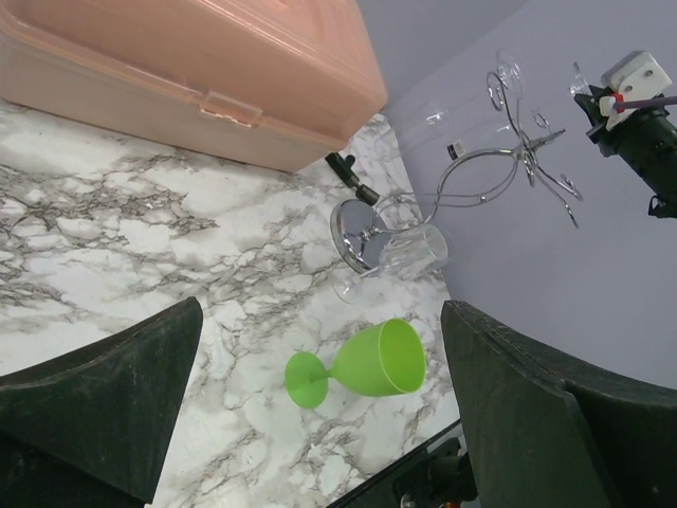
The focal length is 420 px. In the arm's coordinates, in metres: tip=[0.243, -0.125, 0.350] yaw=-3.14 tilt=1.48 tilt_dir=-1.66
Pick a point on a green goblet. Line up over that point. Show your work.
Green goblet: pixel (365, 365)
Where the gripper would land: (65, 433)
Offset right in the image: about 0.230 m
Offset up in the image: about 0.079 m
Image right, in the arm's axes = (cos(yaw), sin(yaw)) = (cos(-3.14), sin(-3.14)) = (-1.000, -0.002)
Image up, in the arm's axes = (-sin(yaw), cos(yaw)) = (0.002, -1.000)
Move = offset right * image right + offset up * image up = 0.230 * (-1.000, -0.002) + 0.079 * (0.002, -1.000) = (-0.230, -0.079) m
New position = tip + move = (0.243, -0.125) + (-0.230, -0.079) = (0.013, -0.204) m
Length of the move = sqrt((-0.230)^2 + (-0.079)^2) = 0.243 m
Lined up already (within 0.02 m)? 0.243 >= 0.02, so no
